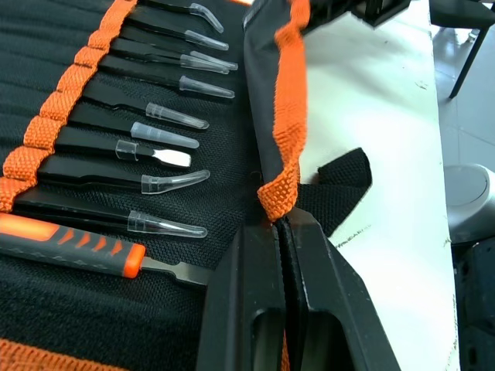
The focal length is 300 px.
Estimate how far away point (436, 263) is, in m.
0.113
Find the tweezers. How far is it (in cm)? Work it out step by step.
Location: (57, 170)
Endpoints: (40, 168), (193, 184)
Size in the image = √((193 - 40)² + (184 - 168)²) = 154 px
Actual size ≈ 5.0 cm
Depth = focal length × actual size / size in the image = 300 × 5.0 / 154 = 9.7 cm
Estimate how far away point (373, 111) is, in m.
0.161
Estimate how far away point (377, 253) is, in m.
0.112
